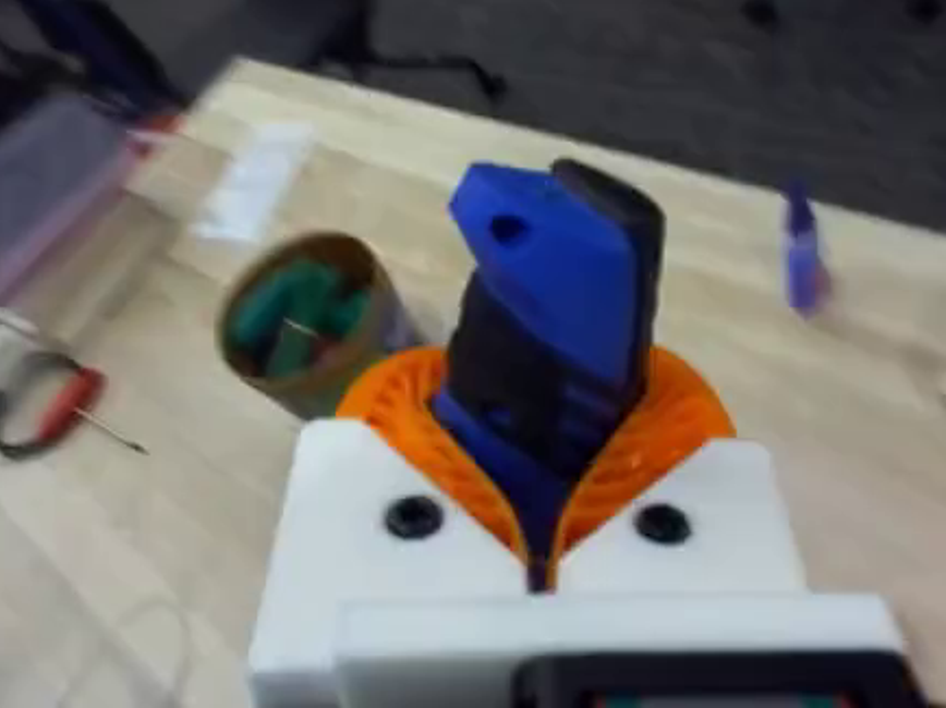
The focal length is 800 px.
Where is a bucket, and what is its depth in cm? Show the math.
Pixel: (304, 316)
Edge pixels: (242, 379), (380, 265)
Size in pixels = √((380 − 242)² + (379 − 265)²) = 179 px
Actual size ≈ 13.4 cm
Distance from the camera = focal length × actual size / size in pixels = 800 × 13.4 / 179 = 59.9 cm
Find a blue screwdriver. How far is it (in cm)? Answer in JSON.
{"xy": [554, 297], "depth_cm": 15.8}
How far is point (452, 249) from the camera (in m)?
0.71
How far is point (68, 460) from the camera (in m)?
0.72
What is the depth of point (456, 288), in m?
0.69
